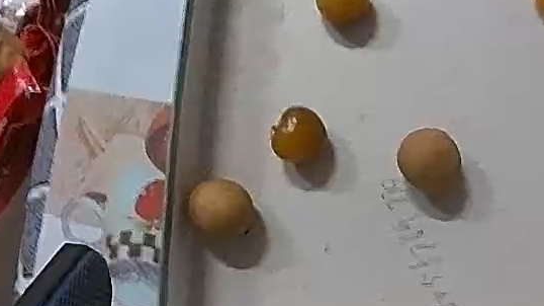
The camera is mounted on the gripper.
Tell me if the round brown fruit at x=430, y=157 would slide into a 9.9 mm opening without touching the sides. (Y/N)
N

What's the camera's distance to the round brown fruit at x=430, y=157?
23.4 cm.

